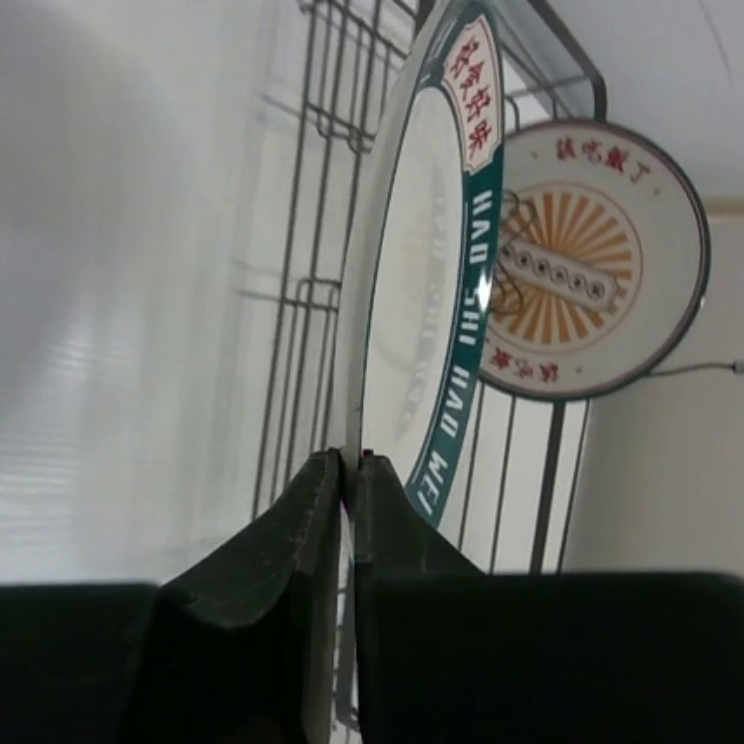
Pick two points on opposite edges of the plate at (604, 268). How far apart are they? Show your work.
True size ≈ 18.6 cm
Opposite edges: (586, 397), (617, 128)
Size in the image = √((617 - 586)² + (397 - 128)²) = 271 px
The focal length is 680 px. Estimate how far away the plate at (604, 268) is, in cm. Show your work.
Distance = focal length × true size / size in the image = 680 × 18.6 / 271 = 46.7 cm
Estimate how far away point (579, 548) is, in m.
1.130
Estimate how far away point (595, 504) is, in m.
1.126
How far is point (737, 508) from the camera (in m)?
1.016
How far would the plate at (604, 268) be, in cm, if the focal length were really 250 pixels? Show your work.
Distance = focal length × true size / size in the image = 250 × 18.6 / 271 = 17.2 cm
